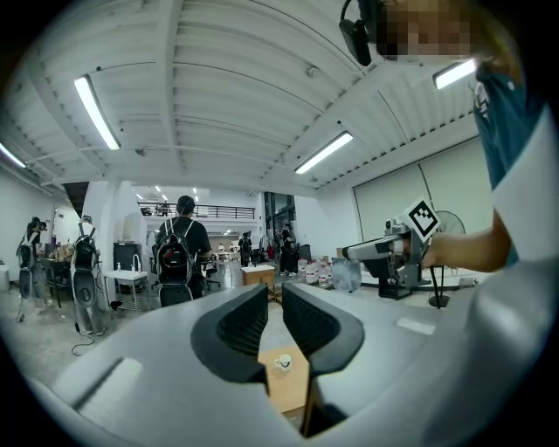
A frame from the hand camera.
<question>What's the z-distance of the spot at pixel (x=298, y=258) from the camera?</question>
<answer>About 392 centimetres</answer>
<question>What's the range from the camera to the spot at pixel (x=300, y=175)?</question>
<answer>About 325 centimetres</answer>
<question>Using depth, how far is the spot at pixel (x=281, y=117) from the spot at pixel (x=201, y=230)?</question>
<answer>About 179 centimetres</answer>
